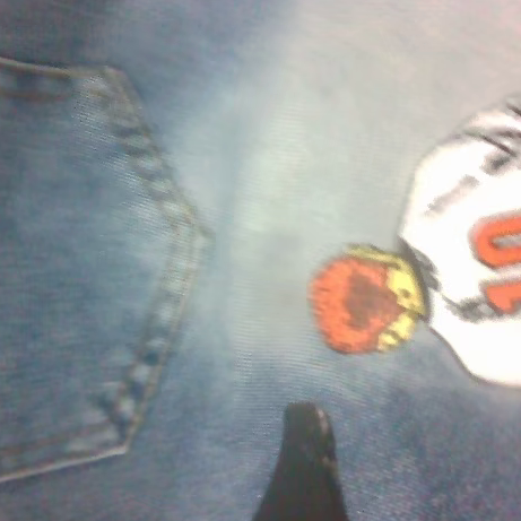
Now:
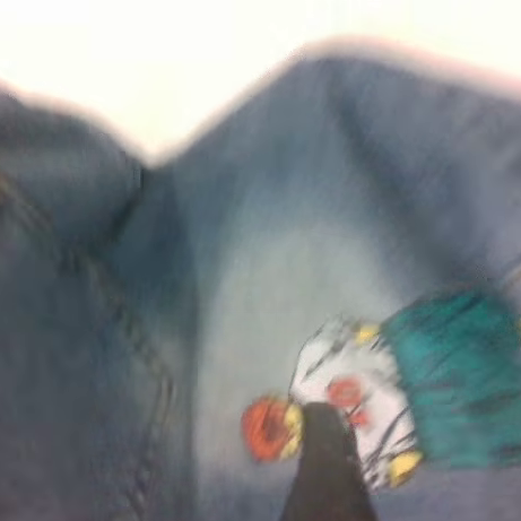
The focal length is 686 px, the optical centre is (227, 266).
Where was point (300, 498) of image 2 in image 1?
on the gripper
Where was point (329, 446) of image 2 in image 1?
on the gripper
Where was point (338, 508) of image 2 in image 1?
on the gripper
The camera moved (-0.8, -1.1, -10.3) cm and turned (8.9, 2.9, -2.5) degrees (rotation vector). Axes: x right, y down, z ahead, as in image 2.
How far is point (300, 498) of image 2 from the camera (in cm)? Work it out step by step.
Same point in image 1: it moves with the camera, so can't triangulate
Estimated depth ≈ 9.2 cm
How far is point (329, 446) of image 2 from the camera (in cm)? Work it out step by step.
Same point in image 1: it moves with the camera, so can't triangulate
Estimated depth ≈ 10.5 cm
